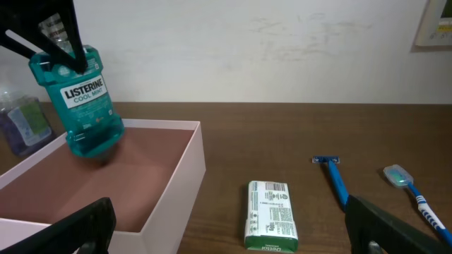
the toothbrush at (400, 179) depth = 32.5 cm
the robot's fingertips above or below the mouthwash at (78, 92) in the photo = below
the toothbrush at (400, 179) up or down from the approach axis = down
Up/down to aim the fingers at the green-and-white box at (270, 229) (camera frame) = down
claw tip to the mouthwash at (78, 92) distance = 25.5 cm
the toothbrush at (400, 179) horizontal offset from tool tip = right: 25.2 cm
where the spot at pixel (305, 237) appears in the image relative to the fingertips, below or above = below
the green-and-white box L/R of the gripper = right
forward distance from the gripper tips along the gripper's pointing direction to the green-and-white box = 10.7 cm
